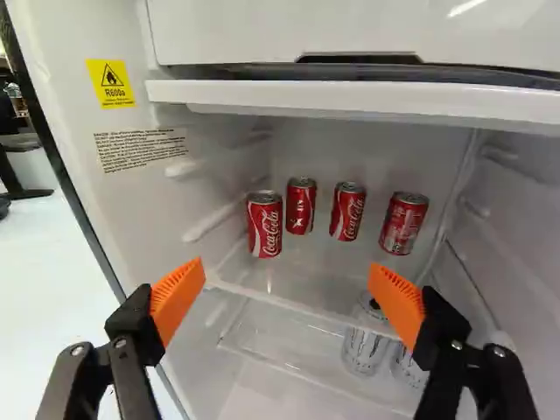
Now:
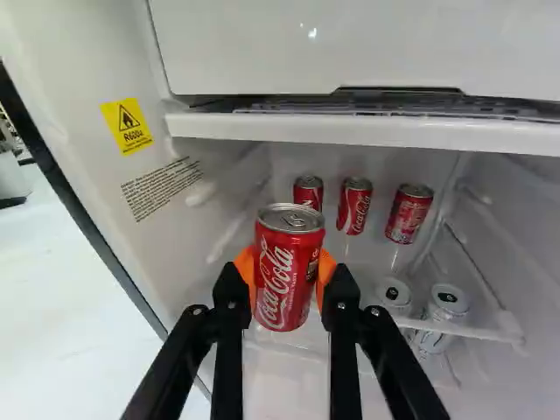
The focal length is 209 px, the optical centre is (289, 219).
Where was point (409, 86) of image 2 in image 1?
[367, 52]
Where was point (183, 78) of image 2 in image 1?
[167, 48]
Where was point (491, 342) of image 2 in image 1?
hidden
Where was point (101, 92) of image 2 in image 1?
[88, 48]
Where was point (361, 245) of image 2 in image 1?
[357, 257]
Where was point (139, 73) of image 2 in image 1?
[129, 41]
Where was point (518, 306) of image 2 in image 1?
[516, 327]
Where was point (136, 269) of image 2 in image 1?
[100, 221]
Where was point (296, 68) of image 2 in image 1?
[262, 36]
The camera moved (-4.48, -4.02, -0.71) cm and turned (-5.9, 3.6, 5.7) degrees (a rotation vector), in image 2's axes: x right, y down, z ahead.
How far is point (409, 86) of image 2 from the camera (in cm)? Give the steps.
Same point in image 1: (367, 52)
Lens distortion: small
With the camera's turn undone = (367, 52) rotated by (5.9, -3.6, -5.7) degrees = (340, 10)
Shift in y = 10 - 86 = -76 px
Pixels from centre = 10 - 219 = -209 px
Depth = (focal length * move down - pixels from centre * move ahead) / shift = (209 * (-4.02) - (-209) * (-0.71)) / (-76) = (-840.18 - 148.39) / (-76) = -988.57 / (-76) = 13.0 cm
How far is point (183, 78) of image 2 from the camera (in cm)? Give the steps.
Same point in image 1: (167, 48)
Lens distortion: small
With the camera's turn undone = (167, 48) rotated by (5.9, -3.6, -5.7) degrees = (115, 16)
Shift in x = 115 - 183 = -68 px
Pixels from centre = 115 - 289 = -174 px
Depth = (focal length * move right - pixels from centre * move ahead) / shift = (209 * (-4.48) - (-174) * (-0.71)) / (-68) = (-936.32 - 123.54) / (-68) = -1059.86 / (-68) = 15.6 cm
